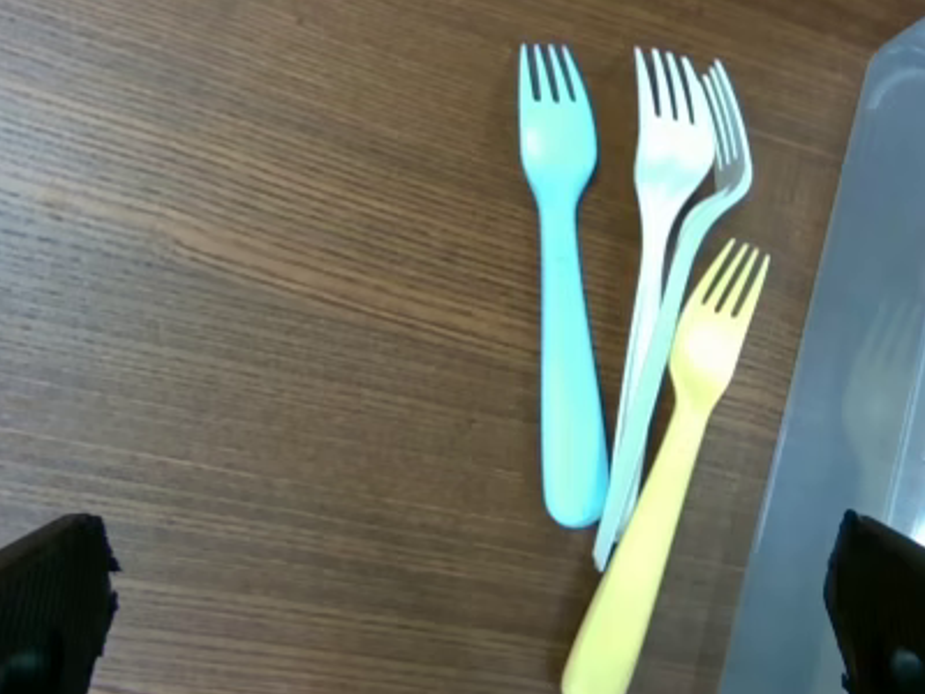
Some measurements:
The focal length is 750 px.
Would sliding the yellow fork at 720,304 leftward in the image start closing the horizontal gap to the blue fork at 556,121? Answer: yes
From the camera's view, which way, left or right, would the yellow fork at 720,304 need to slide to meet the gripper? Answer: left
